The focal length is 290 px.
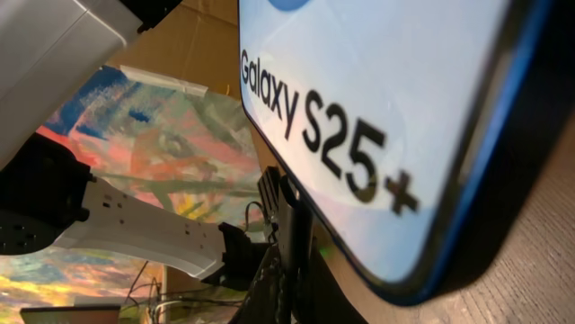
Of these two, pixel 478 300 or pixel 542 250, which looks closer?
pixel 542 250

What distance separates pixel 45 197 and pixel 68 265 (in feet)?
3.92

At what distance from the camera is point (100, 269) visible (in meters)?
1.26

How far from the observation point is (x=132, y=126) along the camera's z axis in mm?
916

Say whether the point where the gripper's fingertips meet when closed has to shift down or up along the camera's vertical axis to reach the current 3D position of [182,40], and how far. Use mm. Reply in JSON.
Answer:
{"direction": "up", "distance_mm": 347}

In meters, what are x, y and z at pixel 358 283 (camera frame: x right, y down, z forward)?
(0.097, 0.164, 0.387)

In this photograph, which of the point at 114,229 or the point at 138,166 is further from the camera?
the point at 138,166

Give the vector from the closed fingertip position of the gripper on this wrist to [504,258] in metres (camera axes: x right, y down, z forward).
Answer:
(0.189, 0.050, 0.154)

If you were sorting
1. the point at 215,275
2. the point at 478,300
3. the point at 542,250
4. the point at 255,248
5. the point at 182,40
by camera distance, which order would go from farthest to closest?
the point at 182,40 → the point at 255,248 → the point at 215,275 → the point at 478,300 → the point at 542,250

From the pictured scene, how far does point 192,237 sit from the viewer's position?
0.39 metres

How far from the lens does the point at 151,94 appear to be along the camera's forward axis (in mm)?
851

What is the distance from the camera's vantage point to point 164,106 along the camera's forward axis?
895 millimetres

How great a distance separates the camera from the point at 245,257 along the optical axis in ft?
1.44

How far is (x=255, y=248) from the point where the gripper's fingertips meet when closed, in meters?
0.39

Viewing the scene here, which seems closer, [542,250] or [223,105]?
[542,250]

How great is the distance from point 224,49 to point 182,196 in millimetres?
681

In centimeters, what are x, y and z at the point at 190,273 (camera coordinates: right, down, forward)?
(-12.7, 15.2, 39.4)

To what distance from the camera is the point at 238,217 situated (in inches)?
56.13

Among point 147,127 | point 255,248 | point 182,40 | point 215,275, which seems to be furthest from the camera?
point 147,127

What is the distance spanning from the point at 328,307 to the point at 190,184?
1.20 m

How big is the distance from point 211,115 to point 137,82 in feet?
0.79

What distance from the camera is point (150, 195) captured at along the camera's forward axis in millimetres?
1174

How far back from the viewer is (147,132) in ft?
3.11

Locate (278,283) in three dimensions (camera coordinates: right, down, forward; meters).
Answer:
(-0.002, 0.032, 0.076)

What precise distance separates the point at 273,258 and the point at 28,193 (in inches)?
11.33

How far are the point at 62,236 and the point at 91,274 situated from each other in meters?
1.26

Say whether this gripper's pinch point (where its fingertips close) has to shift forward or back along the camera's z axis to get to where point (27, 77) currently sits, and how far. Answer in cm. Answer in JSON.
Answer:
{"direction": "forward", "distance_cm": 7.8}
